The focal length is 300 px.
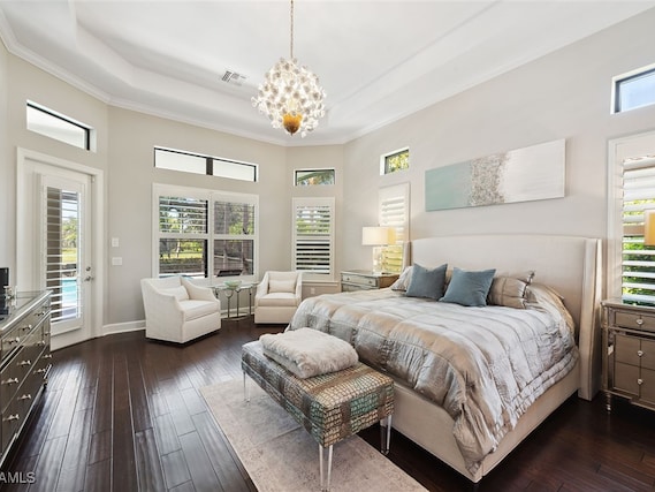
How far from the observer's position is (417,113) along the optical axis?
4.65 metres

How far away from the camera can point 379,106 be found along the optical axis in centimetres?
475

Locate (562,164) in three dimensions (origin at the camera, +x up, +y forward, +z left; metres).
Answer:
(0.85, 3.14, -2.43)

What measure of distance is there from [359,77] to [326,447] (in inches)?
181

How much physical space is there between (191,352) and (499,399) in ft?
11.2

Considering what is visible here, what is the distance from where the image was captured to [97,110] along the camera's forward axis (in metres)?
4.27

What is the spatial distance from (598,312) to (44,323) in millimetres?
5012

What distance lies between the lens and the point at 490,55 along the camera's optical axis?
3450 millimetres

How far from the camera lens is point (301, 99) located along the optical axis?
2.68m

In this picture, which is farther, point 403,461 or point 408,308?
point 408,308

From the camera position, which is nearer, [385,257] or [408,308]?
[408,308]

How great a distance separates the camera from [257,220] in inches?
233

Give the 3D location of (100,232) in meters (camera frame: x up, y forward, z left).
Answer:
(0.20, 4.28, 3.26)

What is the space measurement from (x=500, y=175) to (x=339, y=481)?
3.52 m

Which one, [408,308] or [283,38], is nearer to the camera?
[408,308]

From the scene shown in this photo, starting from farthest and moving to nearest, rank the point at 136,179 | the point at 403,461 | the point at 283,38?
the point at 136,179 > the point at 283,38 > the point at 403,461

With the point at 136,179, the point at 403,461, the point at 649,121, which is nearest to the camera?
the point at 403,461

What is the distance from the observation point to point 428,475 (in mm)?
1798

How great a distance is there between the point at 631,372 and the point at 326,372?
96.1 inches

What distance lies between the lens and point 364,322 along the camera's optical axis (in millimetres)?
2435

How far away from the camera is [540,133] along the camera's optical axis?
3.34m

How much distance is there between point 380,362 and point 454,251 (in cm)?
229

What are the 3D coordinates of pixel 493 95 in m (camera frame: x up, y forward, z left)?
(1.86, 3.72, -2.04)
